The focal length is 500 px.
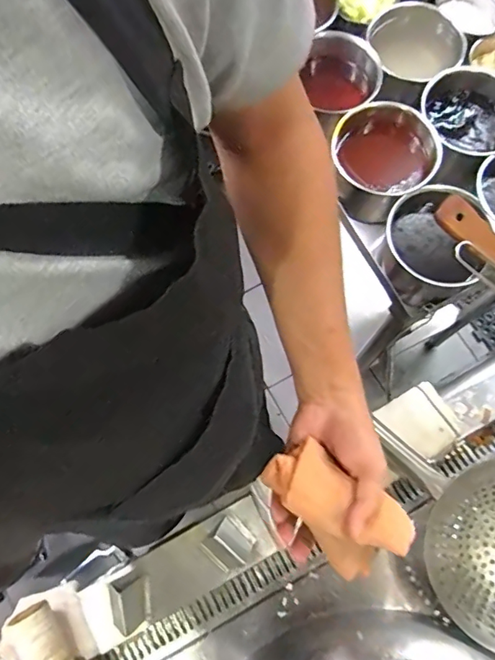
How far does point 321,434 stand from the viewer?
0.465 metres

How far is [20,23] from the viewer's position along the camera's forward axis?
0.150 m

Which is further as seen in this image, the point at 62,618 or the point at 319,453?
the point at 62,618

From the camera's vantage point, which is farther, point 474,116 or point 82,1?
point 474,116

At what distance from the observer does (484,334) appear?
1.453m

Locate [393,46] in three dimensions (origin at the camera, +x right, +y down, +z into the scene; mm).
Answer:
(258, -501, 879)

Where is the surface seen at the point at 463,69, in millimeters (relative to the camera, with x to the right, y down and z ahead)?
(334, -402, 768)

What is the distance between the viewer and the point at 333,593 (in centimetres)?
68.8

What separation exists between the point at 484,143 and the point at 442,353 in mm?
780

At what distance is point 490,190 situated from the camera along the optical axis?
0.763 meters

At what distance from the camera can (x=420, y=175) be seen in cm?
77.6

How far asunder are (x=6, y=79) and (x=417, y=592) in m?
0.750

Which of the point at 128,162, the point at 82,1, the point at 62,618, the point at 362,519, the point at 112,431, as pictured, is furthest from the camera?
the point at 62,618

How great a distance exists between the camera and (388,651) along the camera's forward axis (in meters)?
0.598

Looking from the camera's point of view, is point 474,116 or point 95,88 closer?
point 95,88

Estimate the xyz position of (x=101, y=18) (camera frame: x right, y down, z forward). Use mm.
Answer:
(-49, -104, 166)

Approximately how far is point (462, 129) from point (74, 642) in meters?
0.913

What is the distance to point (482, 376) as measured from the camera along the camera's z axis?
0.727 meters

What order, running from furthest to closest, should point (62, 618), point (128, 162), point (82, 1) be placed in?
point (62, 618) > point (128, 162) > point (82, 1)

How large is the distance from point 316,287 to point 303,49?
0.193 metres

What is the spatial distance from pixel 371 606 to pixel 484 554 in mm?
168

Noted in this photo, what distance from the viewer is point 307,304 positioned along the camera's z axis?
445 mm

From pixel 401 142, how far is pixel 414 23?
0.244 metres
